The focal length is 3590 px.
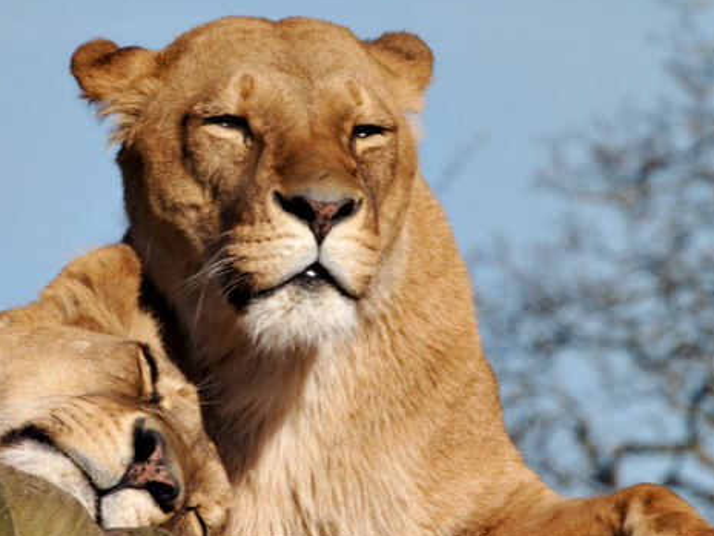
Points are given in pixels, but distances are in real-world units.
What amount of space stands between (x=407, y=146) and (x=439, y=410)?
29.9 inches

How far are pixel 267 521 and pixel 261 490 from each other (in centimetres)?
9

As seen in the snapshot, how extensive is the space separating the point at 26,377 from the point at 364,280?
113cm

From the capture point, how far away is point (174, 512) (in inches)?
256

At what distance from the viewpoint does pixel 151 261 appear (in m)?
8.86

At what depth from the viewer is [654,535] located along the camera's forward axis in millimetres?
7398

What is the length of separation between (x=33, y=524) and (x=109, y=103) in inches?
205

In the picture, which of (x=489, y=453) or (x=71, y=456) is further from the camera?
(x=489, y=453)

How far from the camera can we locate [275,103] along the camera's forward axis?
8605 millimetres

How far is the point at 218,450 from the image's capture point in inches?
343

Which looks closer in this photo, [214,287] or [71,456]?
[71,456]

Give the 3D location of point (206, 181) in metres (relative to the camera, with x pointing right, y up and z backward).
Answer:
(-0.36, 0.20, -8.52)

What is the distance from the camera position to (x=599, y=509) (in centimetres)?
804

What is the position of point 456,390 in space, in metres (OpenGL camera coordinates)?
(0.25, -0.31, -8.97)

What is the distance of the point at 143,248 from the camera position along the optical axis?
8.93 meters

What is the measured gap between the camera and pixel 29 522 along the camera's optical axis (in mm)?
4235

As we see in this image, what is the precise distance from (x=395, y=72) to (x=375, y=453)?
1492 millimetres

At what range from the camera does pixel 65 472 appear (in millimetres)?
6490

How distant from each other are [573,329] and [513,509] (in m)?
18.6

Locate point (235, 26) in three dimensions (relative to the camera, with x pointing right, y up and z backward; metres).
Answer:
(-0.31, 0.62, -9.21)
